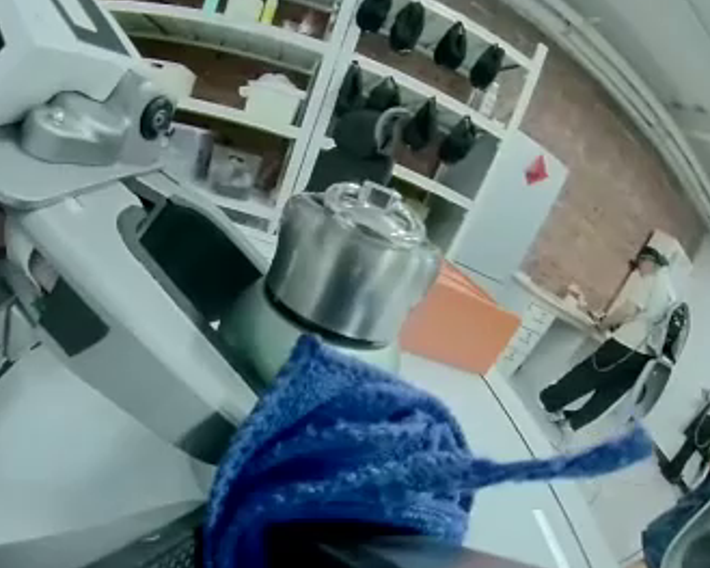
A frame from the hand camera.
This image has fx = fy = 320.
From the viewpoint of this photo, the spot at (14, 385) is 110 millimeters away.
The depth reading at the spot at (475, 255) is 2144 millimeters.
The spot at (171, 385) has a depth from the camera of 74 millimeters.
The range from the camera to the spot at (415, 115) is 1695 millimeters.
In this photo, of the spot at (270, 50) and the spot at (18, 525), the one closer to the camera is the spot at (18, 525).
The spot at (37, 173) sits 63 millimeters from the camera.
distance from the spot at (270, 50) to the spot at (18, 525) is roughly 2165 millimeters
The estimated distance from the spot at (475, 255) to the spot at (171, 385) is 2232 millimeters.
